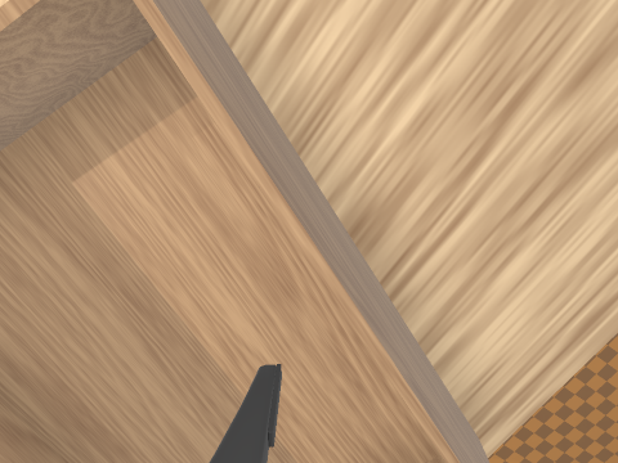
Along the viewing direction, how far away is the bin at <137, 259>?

Roughly 23.3 cm.

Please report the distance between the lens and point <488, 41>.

Roughly 20.1 cm.

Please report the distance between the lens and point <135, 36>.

Roughly 18.4 cm.

